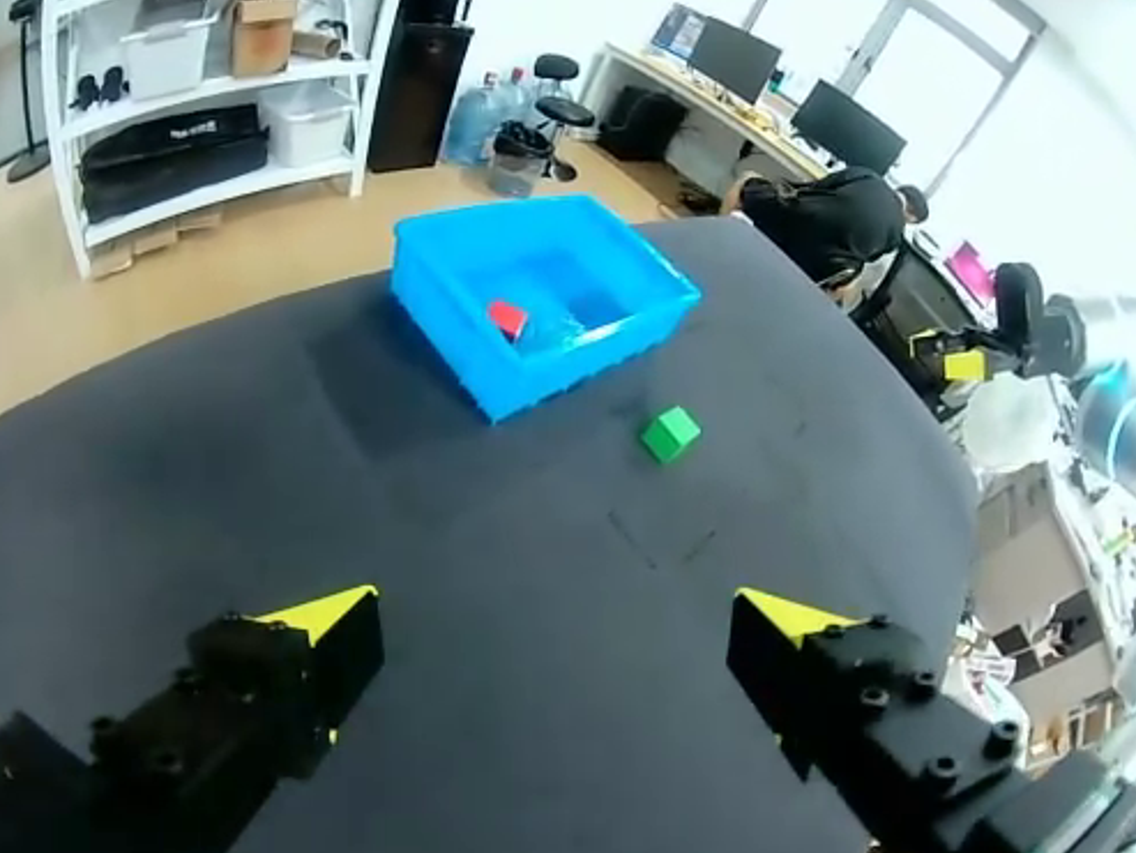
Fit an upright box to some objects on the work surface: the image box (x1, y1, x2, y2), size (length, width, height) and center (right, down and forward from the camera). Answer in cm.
green cube: [641, 406, 700, 463]; [3.1, 3.1, 2.9]; [8.0, 0.8, 38.4] cm

